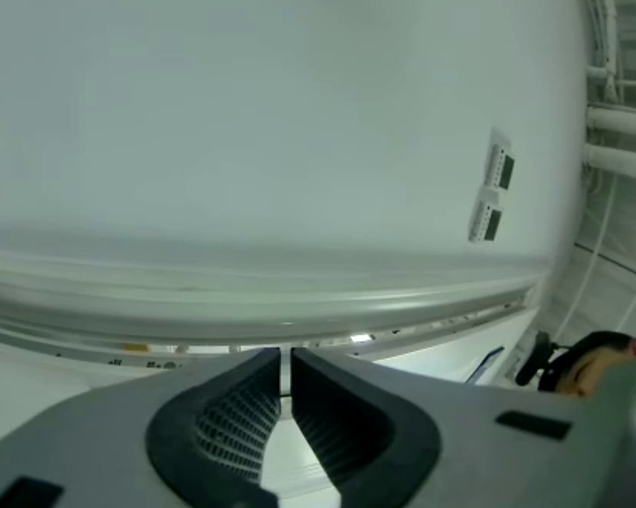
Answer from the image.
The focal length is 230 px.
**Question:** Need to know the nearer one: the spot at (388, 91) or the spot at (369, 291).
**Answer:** spot at (388, 91)

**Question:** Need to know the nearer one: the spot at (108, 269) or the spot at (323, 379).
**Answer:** spot at (323, 379)

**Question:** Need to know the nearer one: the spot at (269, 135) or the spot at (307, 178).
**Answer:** spot at (269, 135)

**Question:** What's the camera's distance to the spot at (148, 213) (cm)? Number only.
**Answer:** 21.0

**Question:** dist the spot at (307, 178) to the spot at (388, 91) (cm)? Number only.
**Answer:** 15.4

